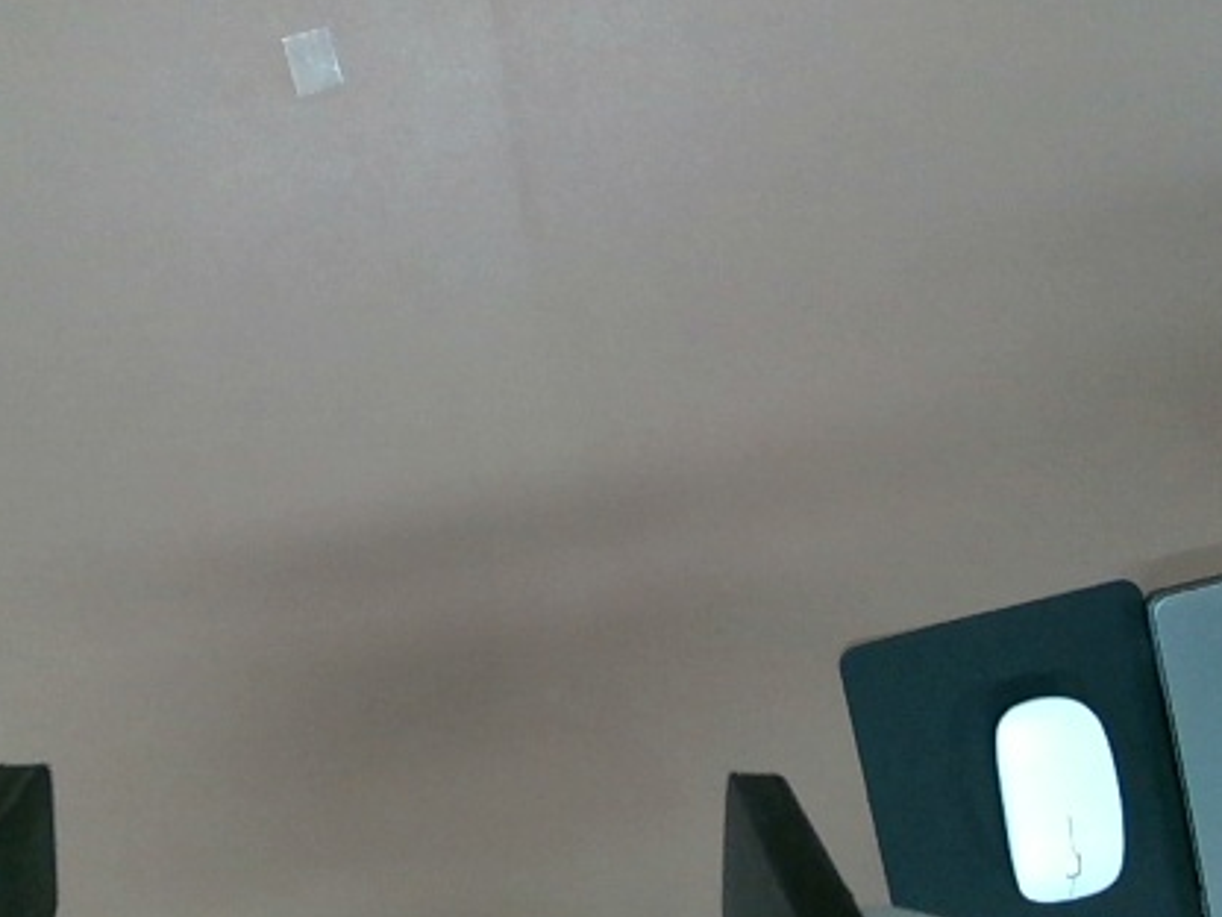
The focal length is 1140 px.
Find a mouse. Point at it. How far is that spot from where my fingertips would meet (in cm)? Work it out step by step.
Where the fingertips would meet: pixel (393, 796), depth ≈ 16.4 cm
Mouse: pixel (1058, 780), depth ≈ 59.7 cm
Ahead = object depth − fingertip depth = 59.7 − 16.4 = 43.3 cm
Right of the fingertips ≈ 32.4 cm
Down from the fingertips ≈ 15.7 cm
Straight-line distance = √(ahead² + right² + down²) = √(43.3² + 32.4² + 15.7²) = 56.3 cm
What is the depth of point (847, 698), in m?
0.60
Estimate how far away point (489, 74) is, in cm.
57.1
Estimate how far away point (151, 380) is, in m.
0.59
